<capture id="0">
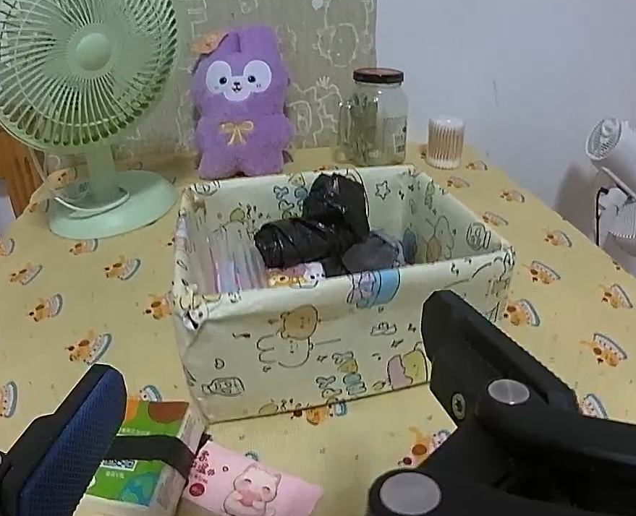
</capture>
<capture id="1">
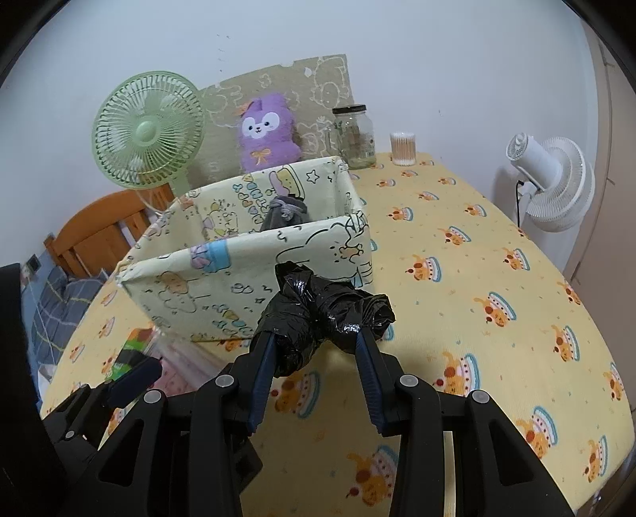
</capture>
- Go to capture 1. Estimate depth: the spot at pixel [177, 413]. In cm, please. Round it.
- roughly 6 centimeters
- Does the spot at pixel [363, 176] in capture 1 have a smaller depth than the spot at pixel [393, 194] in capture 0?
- no
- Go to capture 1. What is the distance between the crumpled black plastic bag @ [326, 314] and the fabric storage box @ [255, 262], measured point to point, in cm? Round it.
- roughly 6 centimeters
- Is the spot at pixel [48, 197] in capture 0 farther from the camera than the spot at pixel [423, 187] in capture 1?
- yes
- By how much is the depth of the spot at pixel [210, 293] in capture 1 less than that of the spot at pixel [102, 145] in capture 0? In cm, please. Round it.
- 25 centimeters
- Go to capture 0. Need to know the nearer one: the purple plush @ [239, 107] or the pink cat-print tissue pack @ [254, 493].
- the pink cat-print tissue pack
